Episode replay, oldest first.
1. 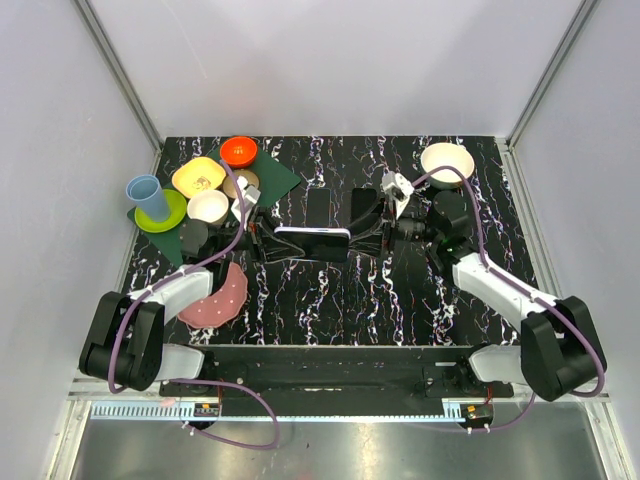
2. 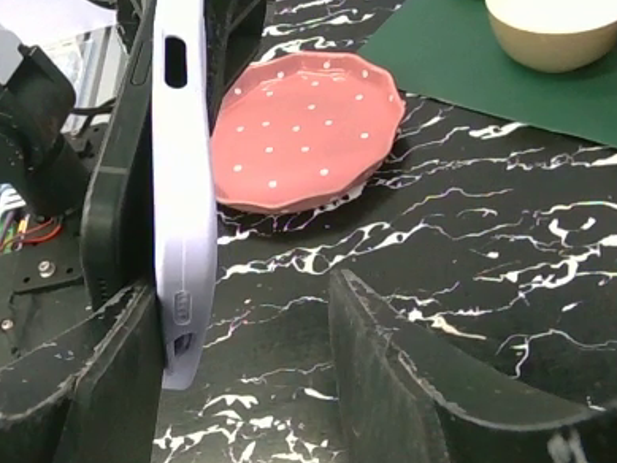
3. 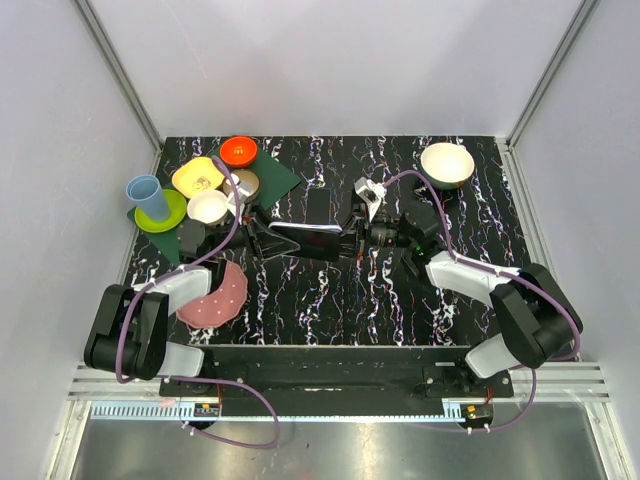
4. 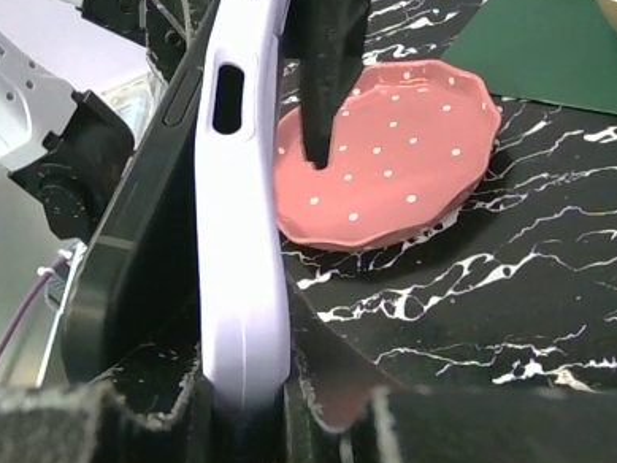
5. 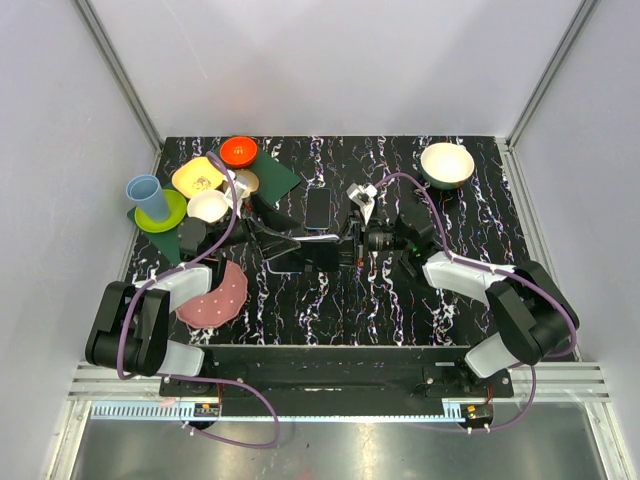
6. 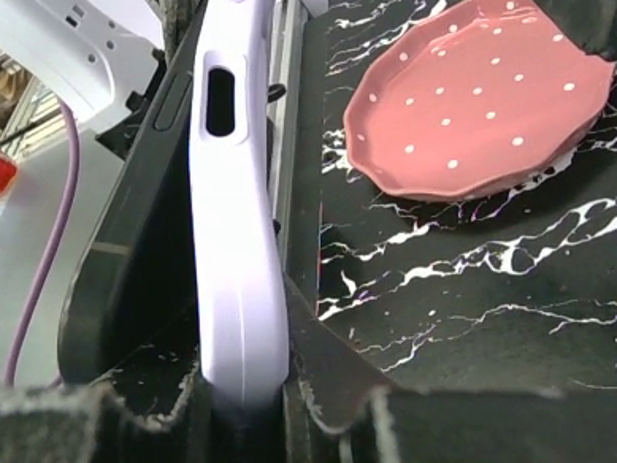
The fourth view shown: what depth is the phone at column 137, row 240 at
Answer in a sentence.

The range from the camera to the phone at column 137, row 240 is 91mm.

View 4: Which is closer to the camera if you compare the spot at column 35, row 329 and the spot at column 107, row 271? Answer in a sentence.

In the depth comparison of the spot at column 35, row 329 and the spot at column 107, row 271, the closer one is the spot at column 107, row 271.

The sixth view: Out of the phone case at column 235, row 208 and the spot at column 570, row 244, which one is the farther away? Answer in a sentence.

In terms of distance to the camera, between the phone case at column 235, row 208 and the spot at column 570, row 244 the larger belongs to the spot at column 570, row 244.

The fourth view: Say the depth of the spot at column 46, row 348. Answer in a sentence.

The spot at column 46, row 348 has a depth from the camera of 515mm.

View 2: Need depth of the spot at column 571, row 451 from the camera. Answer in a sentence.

The spot at column 571, row 451 lies at roughly 45mm from the camera.

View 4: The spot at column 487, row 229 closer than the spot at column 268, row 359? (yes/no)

No.

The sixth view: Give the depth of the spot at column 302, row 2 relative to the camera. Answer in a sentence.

Seen from the camera, the spot at column 302, row 2 lies at a depth of 713mm.

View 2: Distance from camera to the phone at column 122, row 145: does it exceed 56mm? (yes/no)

Yes.

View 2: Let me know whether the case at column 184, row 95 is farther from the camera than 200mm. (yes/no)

No.

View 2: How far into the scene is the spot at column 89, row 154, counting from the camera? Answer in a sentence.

From where the picture was taken, the spot at column 89, row 154 is about 589mm away.

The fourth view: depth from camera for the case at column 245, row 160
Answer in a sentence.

In camera coordinates, the case at column 245, row 160 has a depth of 96mm.

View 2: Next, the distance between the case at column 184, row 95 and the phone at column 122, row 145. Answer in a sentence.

The direct distance between the case at column 184, row 95 and the phone at column 122, row 145 works out to 17mm.

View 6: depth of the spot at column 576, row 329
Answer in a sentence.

The camera's distance to the spot at column 576, row 329 comes out to 337mm.

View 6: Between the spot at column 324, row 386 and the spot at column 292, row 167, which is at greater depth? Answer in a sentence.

Between the spot at column 292, row 167 and the spot at column 324, row 386, the one that lies farther from the camera is the spot at column 292, row 167.

